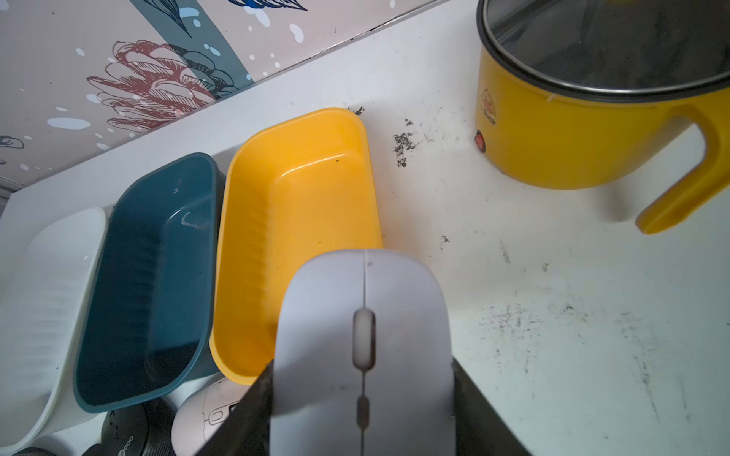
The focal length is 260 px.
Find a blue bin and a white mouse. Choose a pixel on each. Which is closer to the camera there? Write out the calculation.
Blue bin: at (143, 350), depth ~ 30.6 cm
White mouse: at (363, 374), depth ~ 7.4 cm
Depths: 7.4 < 30.6
Answer: white mouse
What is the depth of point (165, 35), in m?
0.410
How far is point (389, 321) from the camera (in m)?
0.078
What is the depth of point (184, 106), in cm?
50.7
